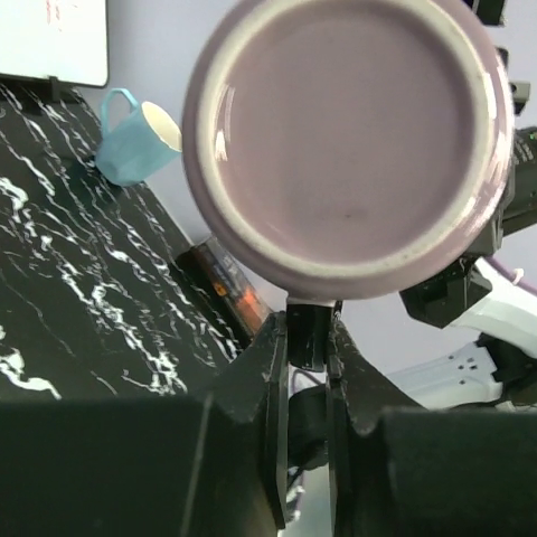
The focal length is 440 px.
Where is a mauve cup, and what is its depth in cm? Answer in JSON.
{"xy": [349, 125], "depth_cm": 11.7}
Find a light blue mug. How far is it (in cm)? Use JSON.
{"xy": [140, 145], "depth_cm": 58.6}
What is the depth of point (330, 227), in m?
0.116
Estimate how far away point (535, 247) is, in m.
0.775
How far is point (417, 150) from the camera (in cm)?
11.7
